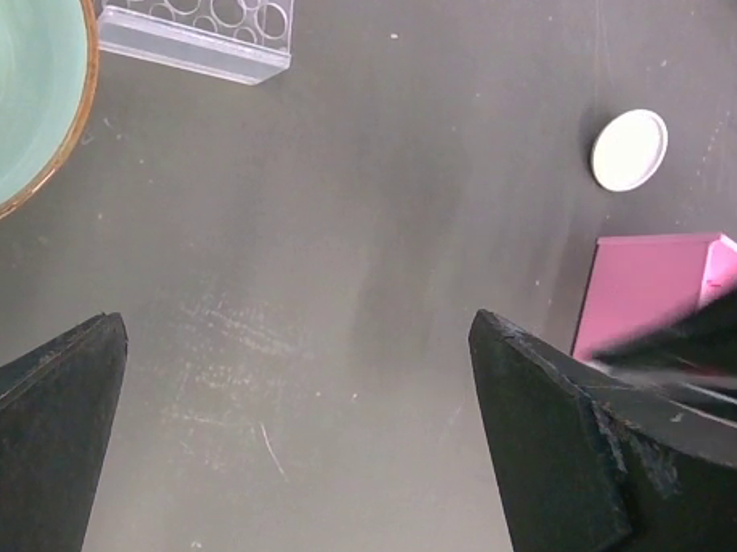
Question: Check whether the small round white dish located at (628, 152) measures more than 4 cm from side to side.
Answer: yep

